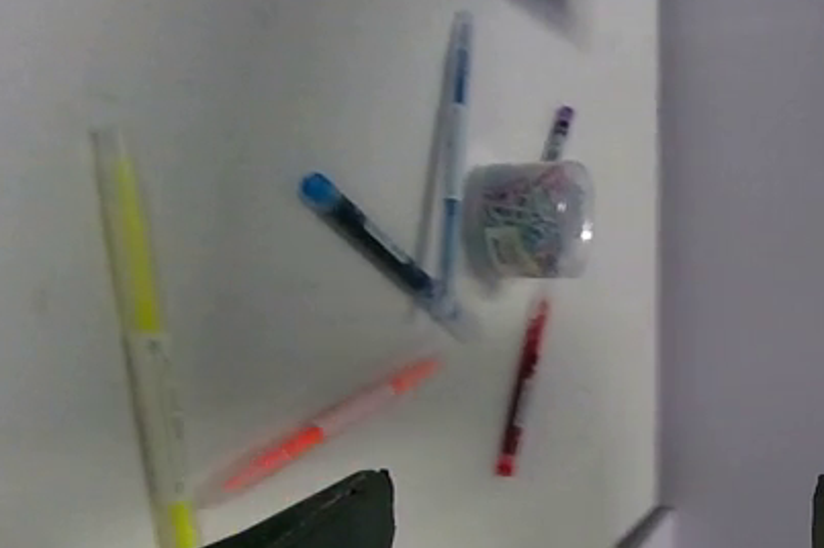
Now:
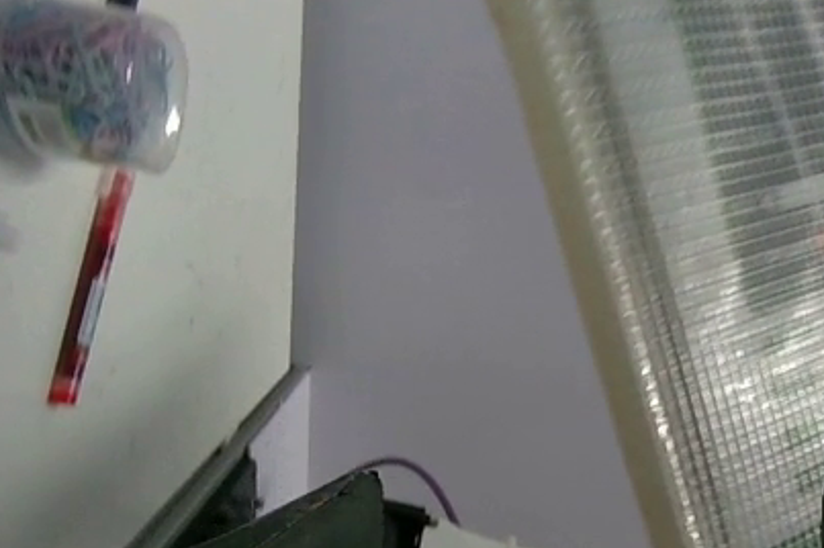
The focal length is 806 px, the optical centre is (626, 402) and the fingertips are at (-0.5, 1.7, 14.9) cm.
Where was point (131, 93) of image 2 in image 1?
[561, 215]
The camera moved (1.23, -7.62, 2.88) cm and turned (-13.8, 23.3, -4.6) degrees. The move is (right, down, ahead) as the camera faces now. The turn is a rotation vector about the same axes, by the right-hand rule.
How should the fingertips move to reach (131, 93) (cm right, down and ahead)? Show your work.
In image 1: (561, 215)
Lens distortion: small
Without the rotation = (561, 215) rotated by (13.8, -23.3, 4.6) degrees = (201, -72)
Shift in y = -72 − 93 = -165 px
Pixels from centre = -72 − 402 = -474 px
Depth = (focal length × move down − pixels from centre × move ahead) ÷ shift = (806 × (-7.62) − (-474) × 2.88) ÷ (-165) = (-6141.72 − (-1365.12)) ÷ (-165) = -4776.6 ÷ (-165) = 28.9 cm
Right of the camera ≈ -18.0 cm
Down from the camera ≈ -11.3 cm
From the fingertips = (right, down, depth) − fingertips = (-18.0, -11.3, 28.9) − (-0.5, 1.7, 14.9) = (-17.5, -13.0, 14.0) cm
Between the fingers? no
